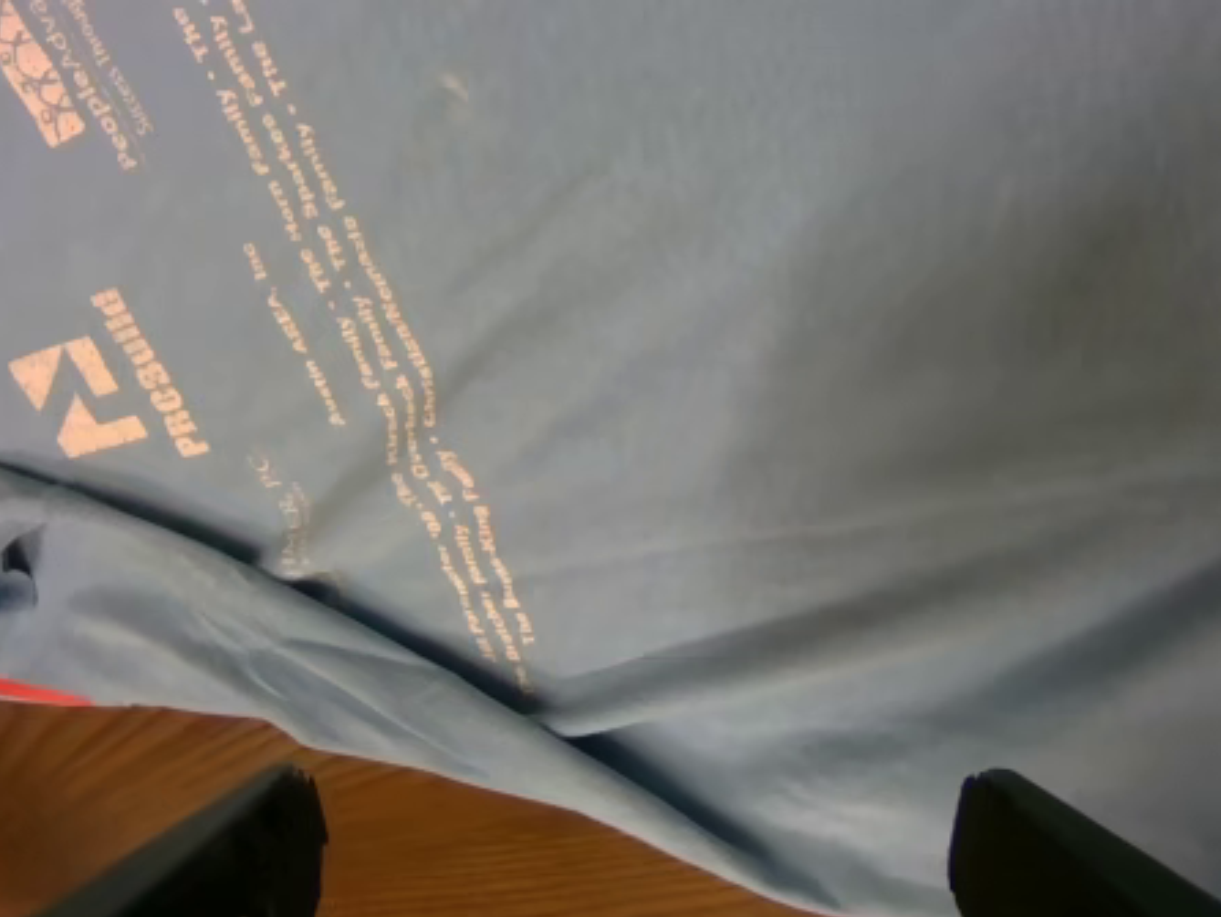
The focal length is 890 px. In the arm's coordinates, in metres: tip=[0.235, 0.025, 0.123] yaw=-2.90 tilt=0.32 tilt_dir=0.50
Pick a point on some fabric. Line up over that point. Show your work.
Fabric: at (732, 414)
Going straight down, the gripper lands at: (816, 370)
Gap right in the picture ≈ -0.020 m
Gap up in the picture ≈ -0.015 m
Picture right, in the arm's axes = (cos(yaw), sin(yaw)) = (cos(-2.90), sin(-2.90)) = (-0.971, -0.239)
Picture up, in the arm's axes = (-sin(yaw), cos(yaw)) = (0.239, -0.971)
Move = gap right × picture right + gap up × picture up = -0.020 × (-0.971, -0.239) + (-0.015) × (0.239, -0.971) = (0.016, 0.019) m
New position = tip + move = (0.235, 0.025) + (0.016, 0.019) = (0.251, 0.044) m
Length of the move = √(0.016² + 0.019²) = 0.025 m
Lined up before moving (within 0.02 m)? 0.025 ≥ 0.02, so no
